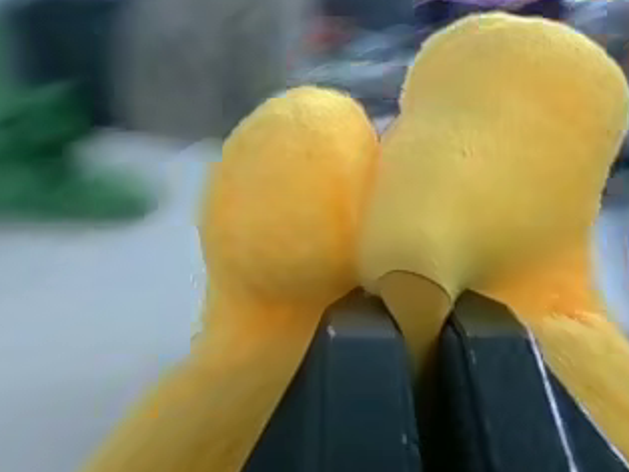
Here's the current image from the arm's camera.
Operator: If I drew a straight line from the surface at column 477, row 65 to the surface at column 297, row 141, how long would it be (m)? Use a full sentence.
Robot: As the crow flies, the surface at column 477, row 65 to the surface at column 297, row 141 is 0.029 meters.
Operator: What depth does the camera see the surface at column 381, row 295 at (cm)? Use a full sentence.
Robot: The camera sees the surface at column 381, row 295 at a depth of 9.4 centimeters.
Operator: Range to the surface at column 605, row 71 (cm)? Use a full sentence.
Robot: Seen from the camera, the surface at column 605, row 71 lies at a depth of 11.6 centimeters.
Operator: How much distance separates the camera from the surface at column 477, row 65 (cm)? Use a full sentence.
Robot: Looking through the camera, the surface at column 477, row 65 is about 11.2 centimeters away.
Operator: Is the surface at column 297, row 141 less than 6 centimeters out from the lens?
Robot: Nope.
